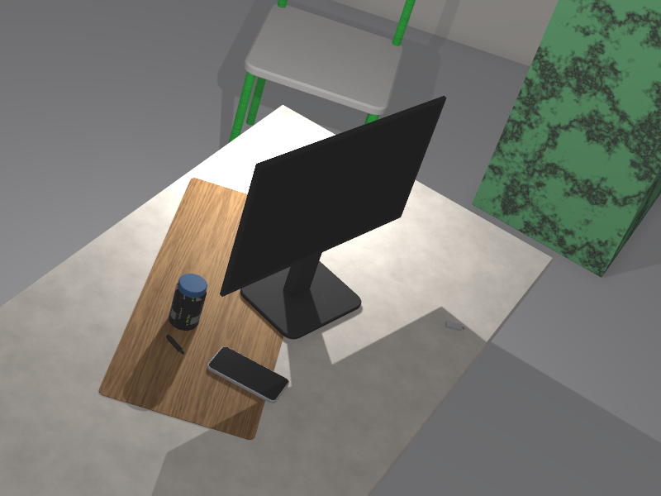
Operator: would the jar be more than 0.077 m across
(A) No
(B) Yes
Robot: A
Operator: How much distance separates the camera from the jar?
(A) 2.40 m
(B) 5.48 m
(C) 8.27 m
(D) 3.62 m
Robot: A
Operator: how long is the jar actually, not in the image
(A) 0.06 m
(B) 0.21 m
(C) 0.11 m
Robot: C
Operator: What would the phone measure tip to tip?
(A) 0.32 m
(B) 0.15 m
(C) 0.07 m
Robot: B
